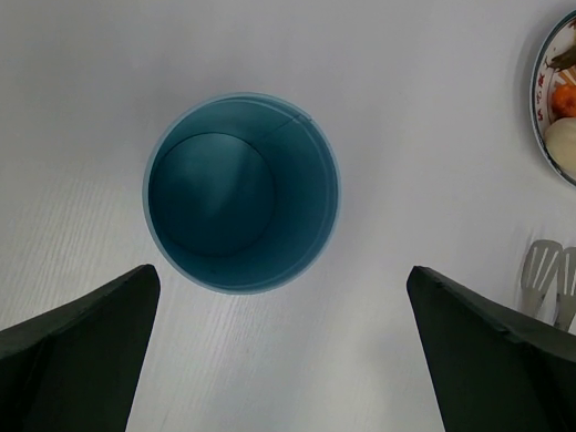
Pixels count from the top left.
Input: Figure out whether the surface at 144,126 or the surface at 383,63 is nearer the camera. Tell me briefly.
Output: The surface at 144,126 sits closer.
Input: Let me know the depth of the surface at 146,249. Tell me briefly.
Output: That's 0.357m.
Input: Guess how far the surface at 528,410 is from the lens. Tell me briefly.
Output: Roughly 0.078m from the viewpoint.
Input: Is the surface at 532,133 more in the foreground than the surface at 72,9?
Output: No
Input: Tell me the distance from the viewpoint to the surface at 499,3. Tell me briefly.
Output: Maybe 0.440m.
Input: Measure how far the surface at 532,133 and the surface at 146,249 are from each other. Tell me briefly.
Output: Somewhere around 0.408m.
